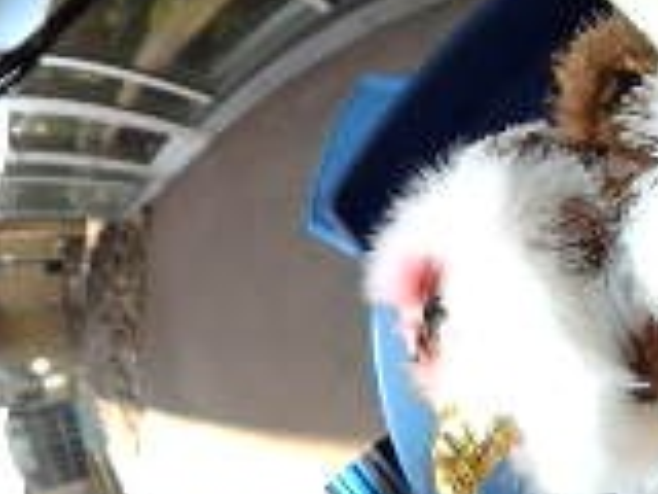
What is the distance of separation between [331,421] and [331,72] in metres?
1.86

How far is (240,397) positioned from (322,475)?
84.7cm

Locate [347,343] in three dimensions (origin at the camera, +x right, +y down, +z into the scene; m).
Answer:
(0.070, 0.434, 1.407)

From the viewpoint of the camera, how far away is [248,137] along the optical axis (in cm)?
227.5

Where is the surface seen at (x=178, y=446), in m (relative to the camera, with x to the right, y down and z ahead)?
(-1.842, 2.013, 3.059)

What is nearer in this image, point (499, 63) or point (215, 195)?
point (499, 63)

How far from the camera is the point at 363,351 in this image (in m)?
1.33

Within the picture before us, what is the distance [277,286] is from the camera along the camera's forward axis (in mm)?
1819

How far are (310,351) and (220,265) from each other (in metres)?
1.10

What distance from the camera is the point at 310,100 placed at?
1.83m

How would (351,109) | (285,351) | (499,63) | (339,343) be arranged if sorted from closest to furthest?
(499,63)
(351,109)
(339,343)
(285,351)

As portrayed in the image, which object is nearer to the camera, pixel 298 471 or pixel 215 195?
pixel 298 471

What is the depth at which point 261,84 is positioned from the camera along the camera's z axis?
201.8cm

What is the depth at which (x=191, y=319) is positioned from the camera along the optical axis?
8.868ft

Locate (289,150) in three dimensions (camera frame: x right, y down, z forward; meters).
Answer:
(-0.241, -0.554, 1.891)

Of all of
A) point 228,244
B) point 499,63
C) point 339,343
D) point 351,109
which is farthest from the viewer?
point 228,244

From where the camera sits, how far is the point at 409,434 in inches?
12.39

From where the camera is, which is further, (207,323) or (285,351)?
(207,323)

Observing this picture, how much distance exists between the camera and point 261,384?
6.180ft

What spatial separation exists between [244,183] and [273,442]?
165.9 cm

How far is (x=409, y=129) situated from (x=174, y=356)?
11.076 ft

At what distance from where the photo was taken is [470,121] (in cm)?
28.6

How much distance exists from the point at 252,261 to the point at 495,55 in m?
1.90
